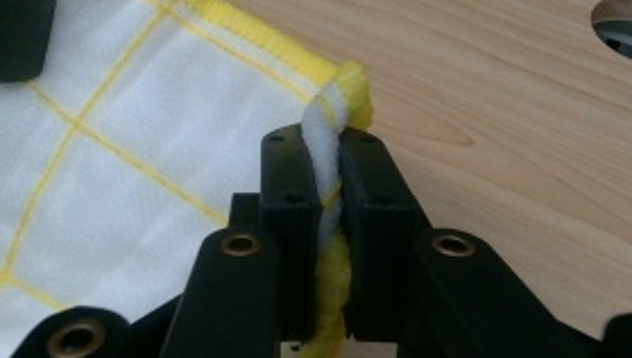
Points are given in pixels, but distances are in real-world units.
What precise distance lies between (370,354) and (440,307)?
4.00 inches

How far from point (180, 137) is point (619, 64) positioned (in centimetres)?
20.3

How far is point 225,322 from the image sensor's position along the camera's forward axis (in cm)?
5.7

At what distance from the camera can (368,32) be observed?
0.773 ft

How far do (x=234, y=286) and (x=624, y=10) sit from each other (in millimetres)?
263

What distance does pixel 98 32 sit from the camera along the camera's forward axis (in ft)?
0.335

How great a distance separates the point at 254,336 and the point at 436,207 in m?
0.140

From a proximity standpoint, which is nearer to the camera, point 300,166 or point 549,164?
point 300,166

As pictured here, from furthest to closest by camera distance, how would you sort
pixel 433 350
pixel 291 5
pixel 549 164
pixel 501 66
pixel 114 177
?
pixel 291 5 > pixel 501 66 > pixel 549 164 > pixel 114 177 > pixel 433 350

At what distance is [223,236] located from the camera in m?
0.073

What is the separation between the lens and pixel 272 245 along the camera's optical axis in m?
0.071

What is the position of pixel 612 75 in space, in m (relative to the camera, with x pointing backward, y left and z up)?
(-0.218, -0.125, 0.044)

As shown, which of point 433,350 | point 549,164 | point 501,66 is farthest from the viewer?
point 501,66

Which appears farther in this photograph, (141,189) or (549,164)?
(549,164)

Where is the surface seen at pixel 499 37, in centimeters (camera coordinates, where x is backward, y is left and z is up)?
(-23.2, -8.4, 6.6)

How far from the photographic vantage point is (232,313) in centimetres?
5.8

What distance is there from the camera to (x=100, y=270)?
0.097 m

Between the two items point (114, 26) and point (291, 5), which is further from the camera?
point (291, 5)

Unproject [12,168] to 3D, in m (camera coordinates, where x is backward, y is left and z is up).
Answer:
(-0.116, 0.076, 0.002)

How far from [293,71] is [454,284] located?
0.197 feet

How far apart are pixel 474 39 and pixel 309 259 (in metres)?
0.187

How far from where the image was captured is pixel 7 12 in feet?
0.320

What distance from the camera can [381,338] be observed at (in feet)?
0.269
